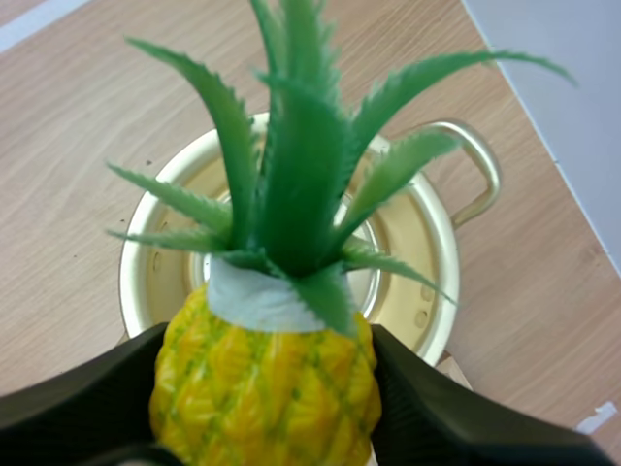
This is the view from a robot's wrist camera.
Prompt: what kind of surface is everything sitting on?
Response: it's a light brown surface with a wood grain look.

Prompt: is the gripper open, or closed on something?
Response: closed on a toy pineapple

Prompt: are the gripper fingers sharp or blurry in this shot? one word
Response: blurry

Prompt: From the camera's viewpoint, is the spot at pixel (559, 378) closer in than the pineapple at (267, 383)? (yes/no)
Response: no

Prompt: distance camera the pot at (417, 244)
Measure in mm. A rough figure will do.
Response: 196 mm

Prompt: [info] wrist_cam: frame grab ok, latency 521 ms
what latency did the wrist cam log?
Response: 521 ms

